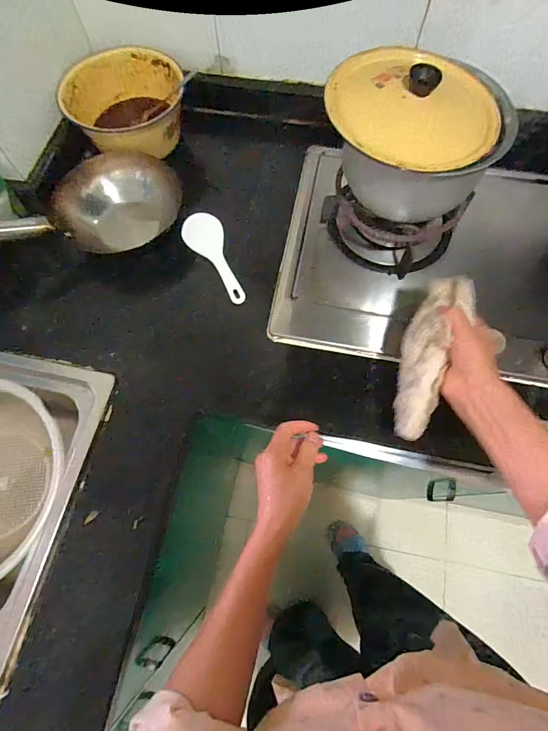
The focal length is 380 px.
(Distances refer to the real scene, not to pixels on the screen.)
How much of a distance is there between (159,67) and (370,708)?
0.916 m

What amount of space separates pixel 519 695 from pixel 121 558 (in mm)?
436

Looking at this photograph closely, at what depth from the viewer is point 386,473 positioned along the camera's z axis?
1.181 m

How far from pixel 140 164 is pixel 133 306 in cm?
23.7

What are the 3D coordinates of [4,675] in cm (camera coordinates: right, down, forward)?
(-29.9, 34.2, 41.8)

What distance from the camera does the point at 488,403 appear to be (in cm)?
37.1

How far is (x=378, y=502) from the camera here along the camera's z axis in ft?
3.832

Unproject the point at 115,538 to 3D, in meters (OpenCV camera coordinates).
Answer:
(-0.208, 0.226, 0.493)

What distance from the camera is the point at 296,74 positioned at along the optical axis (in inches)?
26.93

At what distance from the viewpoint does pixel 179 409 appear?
58.6 centimetres

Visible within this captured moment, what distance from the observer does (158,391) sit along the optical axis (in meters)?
0.573

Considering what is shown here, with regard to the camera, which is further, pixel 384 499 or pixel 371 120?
pixel 384 499

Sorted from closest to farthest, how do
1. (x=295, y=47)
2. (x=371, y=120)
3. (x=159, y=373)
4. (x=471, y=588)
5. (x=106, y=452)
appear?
1. (x=371, y=120)
2. (x=106, y=452)
3. (x=159, y=373)
4. (x=295, y=47)
5. (x=471, y=588)

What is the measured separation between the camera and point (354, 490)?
119.1 centimetres

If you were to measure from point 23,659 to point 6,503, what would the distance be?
24.0cm

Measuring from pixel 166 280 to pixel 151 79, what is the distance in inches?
16.46

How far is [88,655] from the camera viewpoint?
44.5cm

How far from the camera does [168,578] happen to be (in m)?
0.519

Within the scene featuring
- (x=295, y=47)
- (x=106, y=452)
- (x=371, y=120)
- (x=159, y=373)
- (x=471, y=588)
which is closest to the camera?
(x=371, y=120)

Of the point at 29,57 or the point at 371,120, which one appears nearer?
the point at 371,120

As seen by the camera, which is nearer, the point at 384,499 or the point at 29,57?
the point at 29,57

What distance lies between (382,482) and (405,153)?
0.980 meters

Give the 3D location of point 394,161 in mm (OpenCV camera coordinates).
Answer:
(136, -229, 425)
